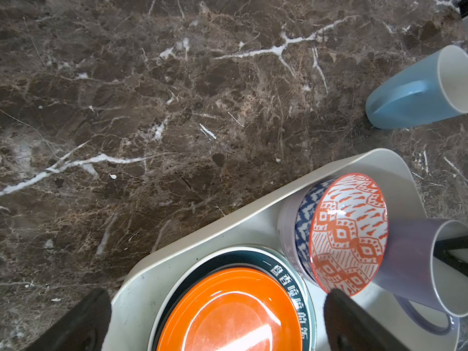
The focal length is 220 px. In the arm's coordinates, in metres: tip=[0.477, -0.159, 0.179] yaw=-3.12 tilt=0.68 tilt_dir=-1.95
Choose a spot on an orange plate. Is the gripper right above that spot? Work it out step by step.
Orange plate: at (229, 323)
Where the gripper would land: (170, 246)
Gap right in the image ~ 0.056 m
Gap up in the image ~ -0.067 m
Image right, in the arm's axes = (cos(yaw), sin(yaw)) = (cos(-3.12), sin(-3.12)) = (-1.000, -0.022)
Image up, in the arm's axes = (-sin(yaw), cos(yaw)) = (0.022, -1.000)
Move = gap right * image right + gap up * image up = 0.056 * (-1.000, -0.022) + (-0.067) * (0.022, -1.000) = (-0.057, 0.066) m
Goal = tip + move = (0.477, -0.159) + (-0.057, 0.066) = (0.420, -0.093) m
Distance to move = sqrt((-0.057)**2 + 0.066**2) = 0.087 m
Lined up (within 0.02 m)? 0.087 >= 0.02, so no
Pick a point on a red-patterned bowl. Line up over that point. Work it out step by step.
Red-patterned bowl: at (349, 230)
Where the gripper would land: (170, 246)
Gap right in the image ~ 0.207 m
Gap up in the image ~ 0.013 m
Image right, in the arm's axes = (cos(yaw), sin(yaw)) = (cos(-3.12), sin(-3.12)) = (-1.000, -0.022)
Image up, in the arm's axes = (-sin(yaw), cos(yaw)) = (0.022, -1.000)
Move = gap right * image right + gap up * image up = 0.207 * (-1.000, -0.022) + 0.013 * (0.022, -1.000) = (-0.207, -0.018) m
Goal = tip + move = (0.477, -0.159) + (-0.207, -0.018) = (0.270, -0.177) m
Distance to move = sqrt((-0.207)**2 + (-0.018)**2) = 0.208 m
Lined up before moving (within 0.02 m)? 0.208 >= 0.02, so no
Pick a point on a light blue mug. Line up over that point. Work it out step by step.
Light blue mug: at (421, 89)
Where the gripper would land: (170, 246)
Gap right in the image ~ 0.283 m
Gap up in the image ~ 0.170 m
Image right, in the arm's axes = (cos(yaw), sin(yaw)) = (cos(-3.12), sin(-3.12)) = (-1.000, -0.022)
Image up, in the arm's axes = (-sin(yaw), cos(yaw)) = (0.022, -1.000)
Move = gap right * image right + gap up * image up = 0.283 * (-1.000, -0.022) + 0.170 * (0.022, -1.000) = (-0.279, -0.176) m
Goal = tip + move = (0.477, -0.159) + (-0.279, -0.176) = (0.198, -0.335) m
Distance to move = sqrt((-0.279)**2 + (-0.176)**2) = 0.330 m
Lined up before moving (within 0.02 m)? 0.330 >= 0.02, so no
